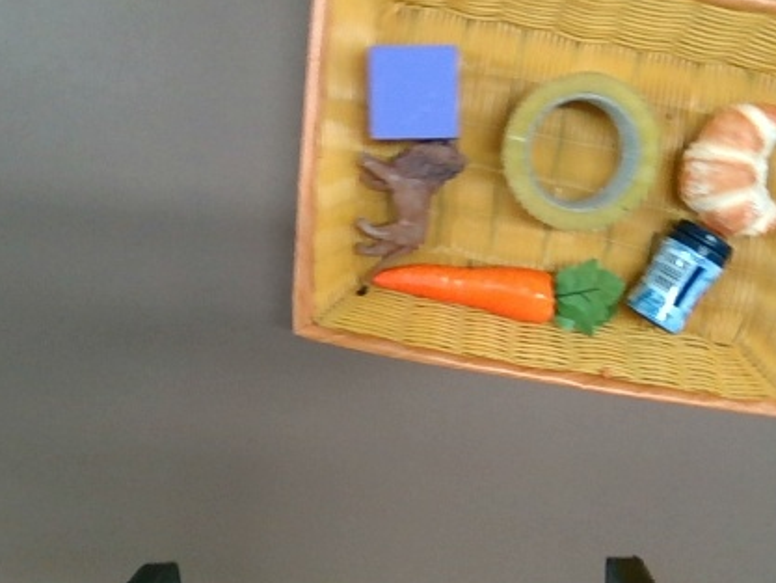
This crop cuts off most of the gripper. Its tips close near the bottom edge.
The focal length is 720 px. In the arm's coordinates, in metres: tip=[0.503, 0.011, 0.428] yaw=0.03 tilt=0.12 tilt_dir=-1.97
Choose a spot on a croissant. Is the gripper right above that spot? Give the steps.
Croissant: at (726, 161)
Going straight down, the gripper lands at: (451, 263)
Offset right in the picture ≈ 0.199 m
Offset up in the picture ≈ 0.080 m
Picture right, in the arm's axes = (cos(yaw), sin(yaw)) = (cos(0.03), sin(0.03)) = (1.000, 0.030)
Picture up, in the arm's axes = (-sin(yaw), cos(yaw)) = (-0.030, 1.000)
Move = offset right · picture right + offset up · picture up = 0.199 · (1.000, 0.030) + 0.080 · (-0.030, 1.000) = (0.197, 0.086) m
Target = tip + move = (0.503, 0.011) + (0.197, 0.086) = (0.700, 0.097) m
Length of the move = √(0.197² + 0.086²) = 0.215 m
Lined up (within 0.02 m)? 0.215 ≥ 0.02, so no
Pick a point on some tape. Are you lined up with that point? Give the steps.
Tape: at (598, 90)
Going straight down, the gripper lands at: (451, 263)
Offset right in the picture ≈ 0.105 m
Offset up in the picture ≈ 0.129 m
Picture right, in the arm's axes = (cos(yaw), sin(yaw)) = (cos(0.03), sin(0.03)) = (1.000, 0.030)
Picture up, in the arm's axes = (-sin(yaw), cos(yaw)) = (-0.030, 1.000)
Move = offset right · picture right + offset up · picture up = 0.105 · (1.000, 0.030) + 0.129 · (-0.030, 1.000) = (0.101, 0.132) m
Target = tip + move = (0.503, 0.011) + (0.101, 0.132) = (0.604, 0.143) m
Length of the move = √(0.101² + 0.132²) = 0.166 m
Lined up (within 0.02 m)? 0.166 ≥ 0.02, so no
